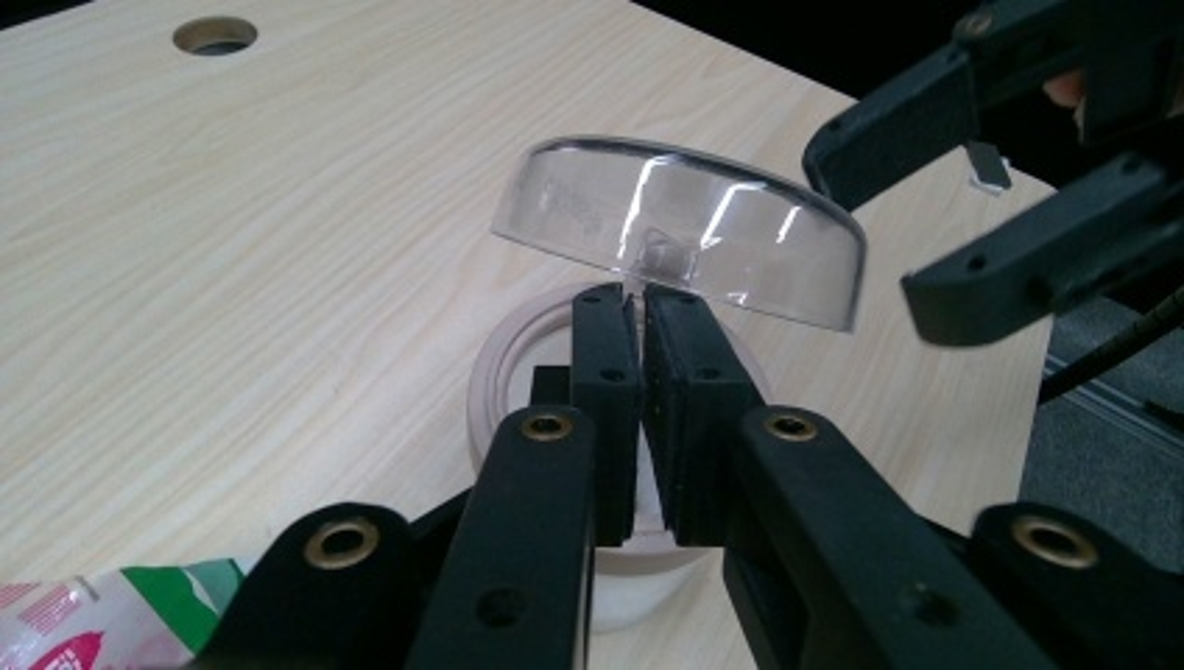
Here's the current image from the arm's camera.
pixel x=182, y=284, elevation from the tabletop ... 0.0 centimeters
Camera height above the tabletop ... 22.4 centimeters
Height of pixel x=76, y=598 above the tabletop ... 3.5 centimeters
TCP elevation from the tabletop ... 13.6 centimeters
